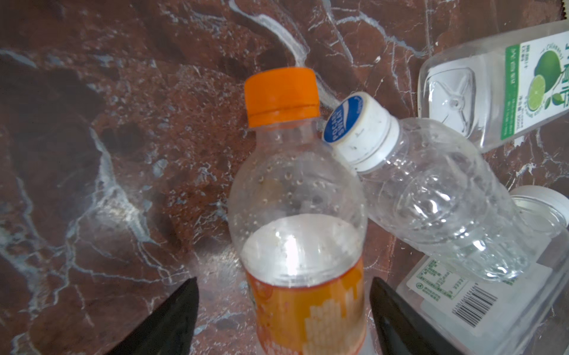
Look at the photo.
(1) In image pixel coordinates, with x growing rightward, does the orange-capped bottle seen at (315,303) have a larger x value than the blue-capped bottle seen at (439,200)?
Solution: no
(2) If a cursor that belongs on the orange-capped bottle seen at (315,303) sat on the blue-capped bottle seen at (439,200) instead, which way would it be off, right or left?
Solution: right
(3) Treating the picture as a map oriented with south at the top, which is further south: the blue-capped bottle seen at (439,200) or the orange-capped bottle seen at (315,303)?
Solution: the blue-capped bottle
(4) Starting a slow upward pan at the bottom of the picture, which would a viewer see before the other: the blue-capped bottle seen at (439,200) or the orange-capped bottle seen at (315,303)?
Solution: the orange-capped bottle
